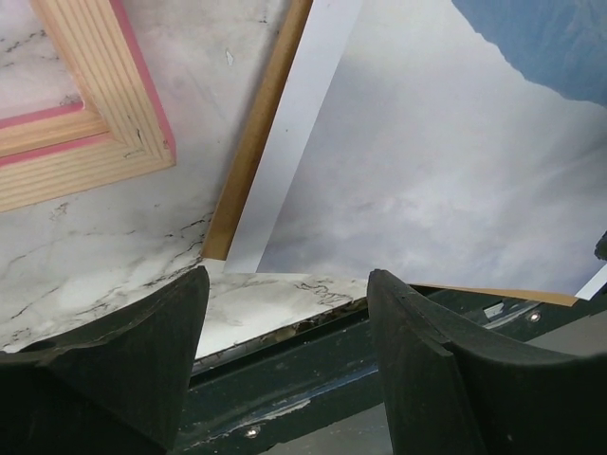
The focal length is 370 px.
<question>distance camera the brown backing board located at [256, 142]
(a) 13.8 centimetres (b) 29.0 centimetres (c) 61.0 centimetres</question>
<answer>(a) 13.8 centimetres</answer>
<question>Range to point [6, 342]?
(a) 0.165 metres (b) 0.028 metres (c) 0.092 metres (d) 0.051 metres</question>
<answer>(a) 0.165 metres</answer>
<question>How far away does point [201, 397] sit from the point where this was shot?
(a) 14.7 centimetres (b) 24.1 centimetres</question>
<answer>(b) 24.1 centimetres</answer>
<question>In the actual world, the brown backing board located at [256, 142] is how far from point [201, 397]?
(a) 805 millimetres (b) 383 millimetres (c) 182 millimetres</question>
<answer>(c) 182 millimetres</answer>
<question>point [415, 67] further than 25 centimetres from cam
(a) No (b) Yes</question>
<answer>(a) No</answer>
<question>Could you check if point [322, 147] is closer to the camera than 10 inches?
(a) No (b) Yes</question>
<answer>(b) Yes</answer>
